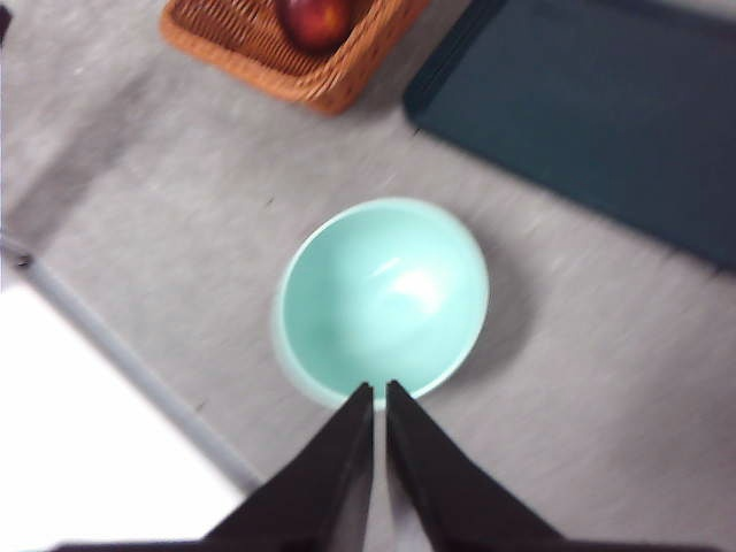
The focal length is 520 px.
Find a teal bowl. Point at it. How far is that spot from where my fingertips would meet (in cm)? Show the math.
Where the fingertips would meet: pixel (381, 399), depth ~ 12.3 cm
Teal bowl: pixel (382, 298), depth ~ 34.6 cm
Ahead = object depth - fingertip depth = 34.6 - 12.3 = 22.3 cm
Right of the fingertips ~ 0.3 cm
Down from the fingertips ~ -1.4 cm
Straight-line distance = sqrt(ahead**2 + right**2 + down**2) = sqrt(22.3**2 + 0.3**2 + (-1.4)**2) = 22.3 cm
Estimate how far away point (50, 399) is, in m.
0.390
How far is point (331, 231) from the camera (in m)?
0.316
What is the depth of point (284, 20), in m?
0.397
